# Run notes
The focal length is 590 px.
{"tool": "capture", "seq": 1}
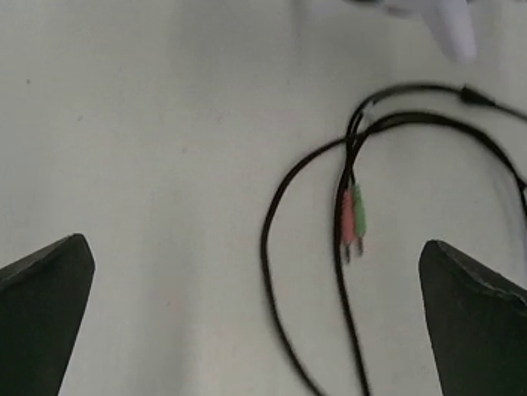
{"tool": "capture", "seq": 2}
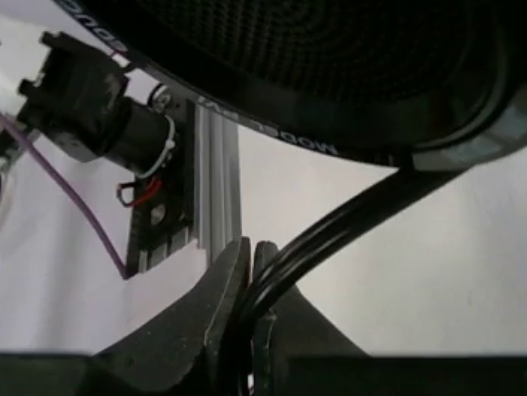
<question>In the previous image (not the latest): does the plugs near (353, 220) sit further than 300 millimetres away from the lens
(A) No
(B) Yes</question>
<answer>B</answer>
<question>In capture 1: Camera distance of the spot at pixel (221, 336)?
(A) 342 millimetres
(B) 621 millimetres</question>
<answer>A</answer>
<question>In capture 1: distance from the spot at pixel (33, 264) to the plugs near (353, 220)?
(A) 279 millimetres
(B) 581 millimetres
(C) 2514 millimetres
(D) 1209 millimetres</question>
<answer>A</answer>
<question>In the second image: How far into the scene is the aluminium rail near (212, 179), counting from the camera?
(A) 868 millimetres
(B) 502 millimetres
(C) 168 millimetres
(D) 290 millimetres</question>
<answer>B</answer>
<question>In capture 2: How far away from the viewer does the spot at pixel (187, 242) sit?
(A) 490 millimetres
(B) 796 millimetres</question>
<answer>A</answer>
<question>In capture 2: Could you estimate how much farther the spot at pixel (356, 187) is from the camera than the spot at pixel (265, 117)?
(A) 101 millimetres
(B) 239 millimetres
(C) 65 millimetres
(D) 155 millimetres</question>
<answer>B</answer>
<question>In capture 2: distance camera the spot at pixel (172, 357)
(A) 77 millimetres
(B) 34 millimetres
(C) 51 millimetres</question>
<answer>A</answer>
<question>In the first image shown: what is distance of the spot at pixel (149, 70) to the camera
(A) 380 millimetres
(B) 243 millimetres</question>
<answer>A</answer>
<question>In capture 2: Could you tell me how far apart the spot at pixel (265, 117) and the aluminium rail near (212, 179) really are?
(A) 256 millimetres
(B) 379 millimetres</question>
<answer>B</answer>
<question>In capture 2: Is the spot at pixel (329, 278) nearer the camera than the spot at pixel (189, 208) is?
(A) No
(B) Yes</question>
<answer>B</answer>
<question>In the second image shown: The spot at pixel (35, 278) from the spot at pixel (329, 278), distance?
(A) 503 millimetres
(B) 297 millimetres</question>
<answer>A</answer>
